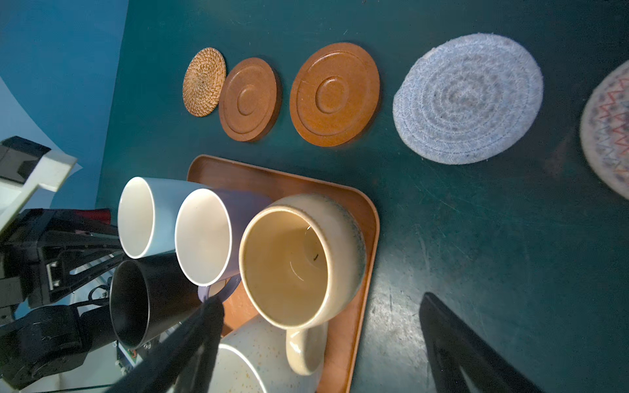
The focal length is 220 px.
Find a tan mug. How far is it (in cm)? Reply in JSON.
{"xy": [289, 265], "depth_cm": 22.1}
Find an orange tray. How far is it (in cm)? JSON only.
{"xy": [217, 172], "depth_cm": 33.6}
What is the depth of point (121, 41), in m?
0.52
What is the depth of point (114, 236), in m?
0.26
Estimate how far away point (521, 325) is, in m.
0.17
